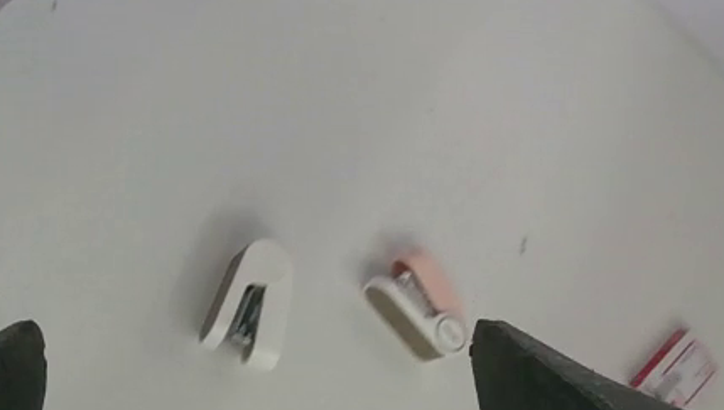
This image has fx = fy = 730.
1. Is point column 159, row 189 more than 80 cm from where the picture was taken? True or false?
false
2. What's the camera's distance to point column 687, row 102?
64.6 cm
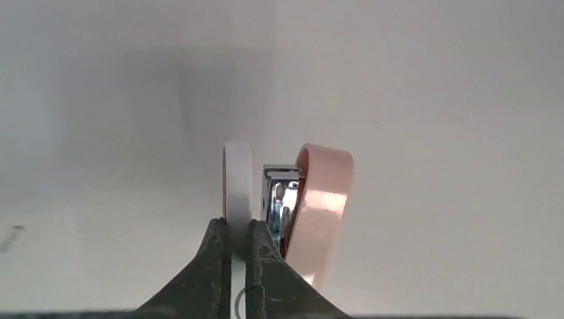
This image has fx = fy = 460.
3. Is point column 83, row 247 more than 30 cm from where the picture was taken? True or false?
false
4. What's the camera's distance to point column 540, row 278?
27.0 cm
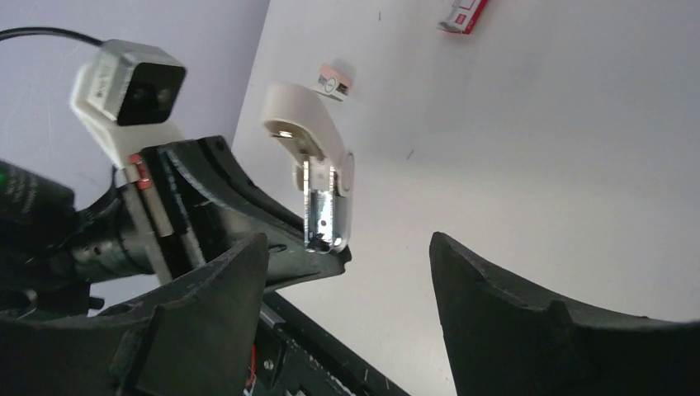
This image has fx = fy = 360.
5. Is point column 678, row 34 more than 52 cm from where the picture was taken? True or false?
false
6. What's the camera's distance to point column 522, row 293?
8.4 cm
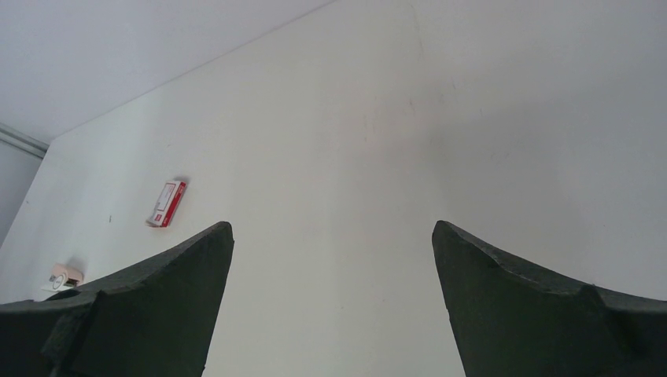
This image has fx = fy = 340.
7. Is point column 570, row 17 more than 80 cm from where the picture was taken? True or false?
false
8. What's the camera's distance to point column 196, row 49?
61.2 cm
